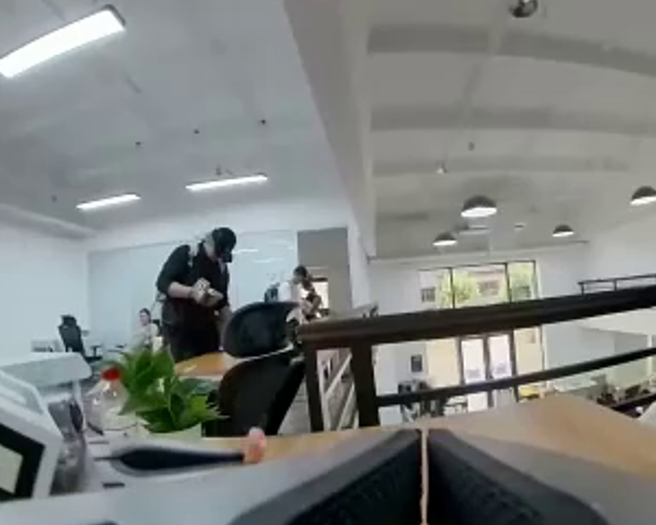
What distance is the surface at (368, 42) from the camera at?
Roughly 3.210 metres.

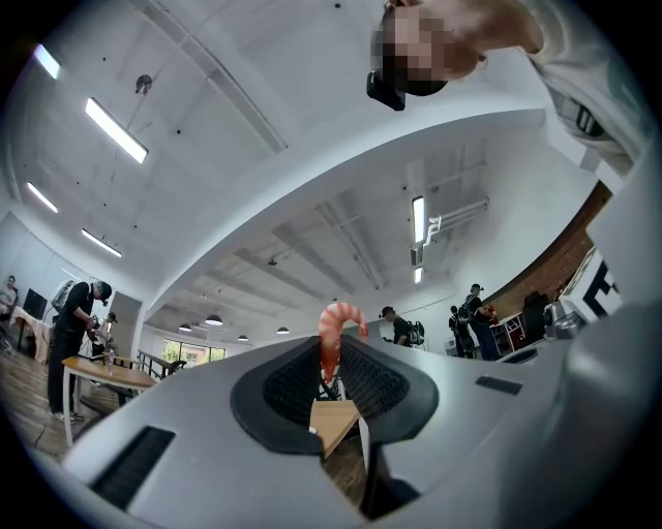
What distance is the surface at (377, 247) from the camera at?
Roughly 4.214 metres.

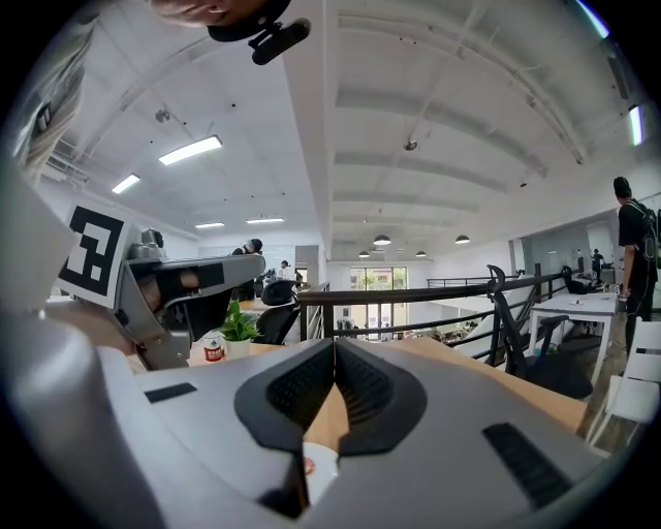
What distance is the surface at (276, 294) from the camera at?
Roughly 0.949 metres.

